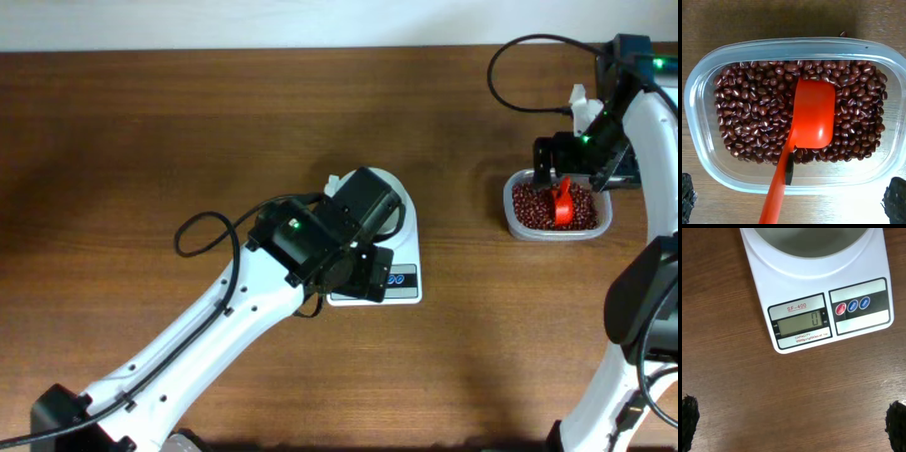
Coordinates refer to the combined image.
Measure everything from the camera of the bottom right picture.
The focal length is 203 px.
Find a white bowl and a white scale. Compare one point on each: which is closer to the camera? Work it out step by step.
White bowl: at (808, 239), depth ~ 20.4 cm
White scale: at (828, 307), depth ~ 23.9 cm
Depths: 20.4 < 23.9
Closer: white bowl
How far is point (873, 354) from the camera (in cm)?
27.2
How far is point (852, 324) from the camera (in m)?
0.247
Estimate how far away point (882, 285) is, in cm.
23.4
